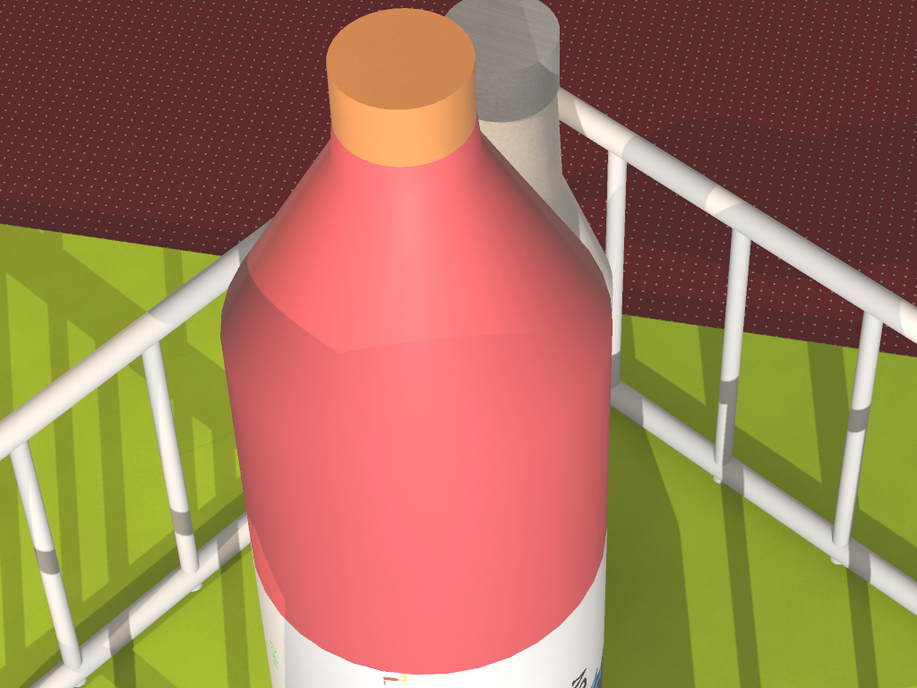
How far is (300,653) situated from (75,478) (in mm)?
241

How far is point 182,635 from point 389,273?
0.300 m

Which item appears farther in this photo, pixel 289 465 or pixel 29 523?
pixel 29 523

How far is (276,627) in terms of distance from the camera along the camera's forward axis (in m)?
0.620

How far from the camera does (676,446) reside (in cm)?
83.1

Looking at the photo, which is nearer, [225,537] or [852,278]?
[852,278]

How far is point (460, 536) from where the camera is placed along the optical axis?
1.833ft

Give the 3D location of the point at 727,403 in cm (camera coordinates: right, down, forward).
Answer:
(8.5, 1.9, 79.7)

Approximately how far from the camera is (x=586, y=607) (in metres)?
0.616

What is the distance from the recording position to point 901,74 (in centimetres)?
193.9

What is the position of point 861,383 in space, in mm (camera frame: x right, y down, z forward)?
(118, 12, 739)

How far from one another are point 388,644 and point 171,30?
1455 millimetres

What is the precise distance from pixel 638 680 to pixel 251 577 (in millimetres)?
128

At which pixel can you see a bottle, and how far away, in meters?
(421, 394), 0.533 meters

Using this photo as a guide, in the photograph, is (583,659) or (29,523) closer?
(583,659)

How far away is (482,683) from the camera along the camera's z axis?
23.78 inches

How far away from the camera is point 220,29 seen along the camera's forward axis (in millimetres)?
1994

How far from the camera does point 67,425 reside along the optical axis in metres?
0.852
